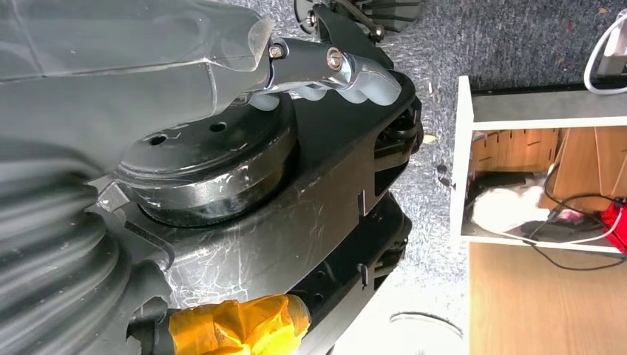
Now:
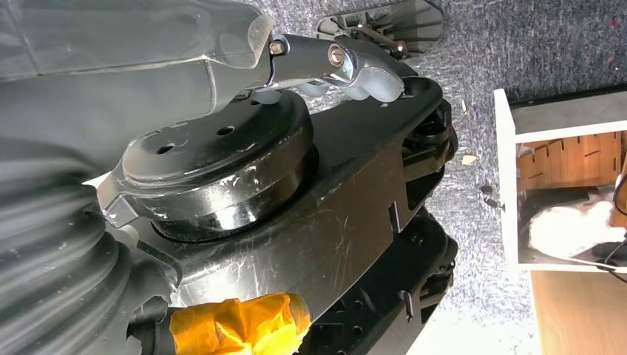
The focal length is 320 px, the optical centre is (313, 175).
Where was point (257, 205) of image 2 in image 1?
[245, 198]
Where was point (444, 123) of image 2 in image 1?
[414, 120]
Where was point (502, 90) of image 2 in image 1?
[466, 77]
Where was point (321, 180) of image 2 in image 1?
[302, 173]
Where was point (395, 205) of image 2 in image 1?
[363, 193]
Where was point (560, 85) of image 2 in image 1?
[516, 78]
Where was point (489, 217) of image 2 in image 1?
[441, 193]
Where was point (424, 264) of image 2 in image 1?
[381, 241]
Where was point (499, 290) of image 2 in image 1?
[441, 256]
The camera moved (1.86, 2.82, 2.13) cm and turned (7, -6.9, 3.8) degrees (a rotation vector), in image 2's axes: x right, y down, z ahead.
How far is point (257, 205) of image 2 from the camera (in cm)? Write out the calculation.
Match in image 1: (245, 198)
Lens distortion: small
Without the rotation = (245, 198) rotated by (-7, 6.9, -3.8) degrees = (287, 240)
Shift in y = 240 − 205 = 35 px
Pixels from centre = 240 − 175 = 65 px
Depth = (focal length × move down − pixels from centre × move ahead) / shift = (320 × 2.82 − 65 × 2.13) / 35 = (902.4 − 138.45) / 35 = 763.95 / 35 = 21.8 cm
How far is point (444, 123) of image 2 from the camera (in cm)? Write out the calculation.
Match in image 1: (414, 120)
Lens distortion: small
Without the rotation = (414, 120) rotated by (-7, 6.9, -3.8) degrees = (454, 150)
Shift in y = 150 − 123 = 27 px
Pixels from centre = 150 − 175 = -25 px
Depth = (focal length × move down − pixels from centre × move ahead) / shift = (320 × 2.82 − (-25) × 2.13) / 27 = (902.4 − (-53.25)) / 27 = 955.65 / 27 = 35.4 cm
